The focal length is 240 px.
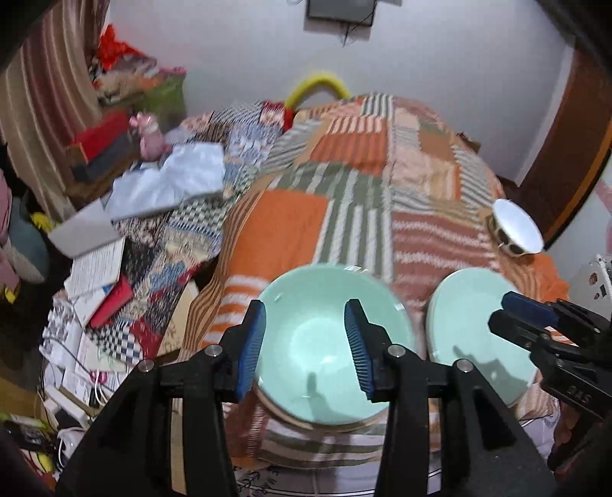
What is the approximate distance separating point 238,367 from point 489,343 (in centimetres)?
29.5

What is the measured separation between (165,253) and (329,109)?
0.659 m

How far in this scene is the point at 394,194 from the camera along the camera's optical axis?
40.4cm

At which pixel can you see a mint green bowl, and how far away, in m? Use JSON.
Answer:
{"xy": [306, 344], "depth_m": 0.205}

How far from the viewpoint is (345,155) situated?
47.8 centimetres

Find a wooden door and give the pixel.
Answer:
(565, 152)

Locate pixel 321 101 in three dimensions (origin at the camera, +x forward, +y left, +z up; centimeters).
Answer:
(139.2, -10.2, 99.5)

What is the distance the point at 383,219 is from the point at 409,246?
66 mm

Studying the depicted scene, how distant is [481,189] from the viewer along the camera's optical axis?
492 millimetres

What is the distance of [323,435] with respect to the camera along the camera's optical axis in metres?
0.160

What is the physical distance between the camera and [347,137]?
1.733 feet

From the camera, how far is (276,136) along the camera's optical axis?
903mm

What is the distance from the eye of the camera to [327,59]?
1.153 metres

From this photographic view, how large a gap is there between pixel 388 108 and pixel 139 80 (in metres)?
1.293

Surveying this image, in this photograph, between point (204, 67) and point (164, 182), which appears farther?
point (204, 67)

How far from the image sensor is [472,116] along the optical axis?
130.3 centimetres

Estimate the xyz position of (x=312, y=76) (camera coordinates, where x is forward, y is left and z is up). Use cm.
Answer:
(125.9, -3.8, 112.7)

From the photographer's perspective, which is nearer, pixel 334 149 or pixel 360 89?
pixel 334 149

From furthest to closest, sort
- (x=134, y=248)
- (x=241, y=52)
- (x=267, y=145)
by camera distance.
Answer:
(x=241, y=52) > (x=267, y=145) > (x=134, y=248)

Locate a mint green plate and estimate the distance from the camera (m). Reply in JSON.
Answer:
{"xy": [470, 332], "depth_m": 0.218}
